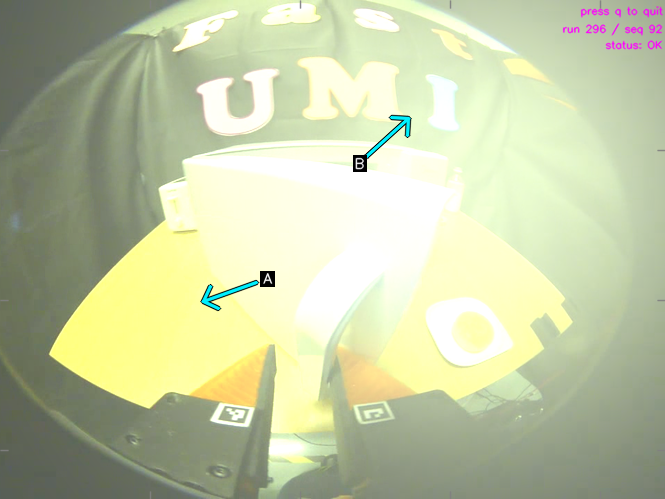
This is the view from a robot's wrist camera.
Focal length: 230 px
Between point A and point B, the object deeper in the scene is point B.
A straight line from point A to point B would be 87.6 cm long.
